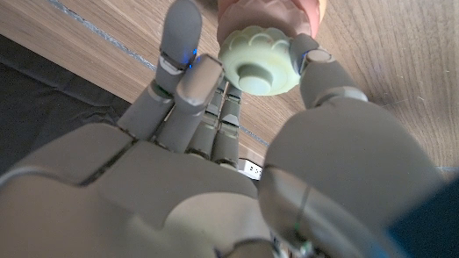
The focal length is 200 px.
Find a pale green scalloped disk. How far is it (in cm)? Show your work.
Pixel: (254, 56)
Opposite edges: (249, 27), (265, 95)
Apparent size = √((265 − 249)² + (95 − 27)²) = 70 px
Physical size ≈ 4.4 cm
Depth = focal length × physical size / apparent size = 200 × 4.4 / 70 = 12.6 cm
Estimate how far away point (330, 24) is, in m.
0.18
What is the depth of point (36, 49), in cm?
42.4
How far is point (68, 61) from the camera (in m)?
0.43
